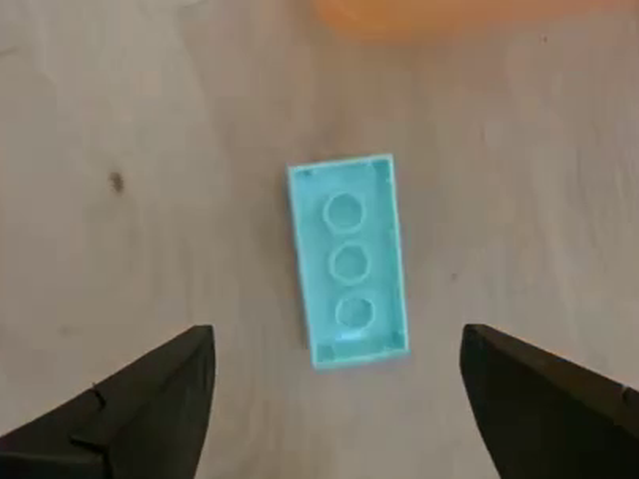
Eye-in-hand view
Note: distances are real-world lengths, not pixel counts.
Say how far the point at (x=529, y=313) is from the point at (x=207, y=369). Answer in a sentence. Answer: It's about 128 mm.
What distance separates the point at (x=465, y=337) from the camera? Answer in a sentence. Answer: Its depth is about 107 mm.
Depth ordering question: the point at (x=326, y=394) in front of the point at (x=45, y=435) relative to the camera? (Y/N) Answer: N
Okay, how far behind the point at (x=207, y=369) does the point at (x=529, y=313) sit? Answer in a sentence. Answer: It's 86 mm farther away.
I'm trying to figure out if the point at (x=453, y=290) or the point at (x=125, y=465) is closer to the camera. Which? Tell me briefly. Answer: Should be the point at (x=125, y=465).
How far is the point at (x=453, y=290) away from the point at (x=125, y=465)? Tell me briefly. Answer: Somewhere around 136 mm.
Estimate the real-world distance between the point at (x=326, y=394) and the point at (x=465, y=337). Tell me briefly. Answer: roughly 81 mm
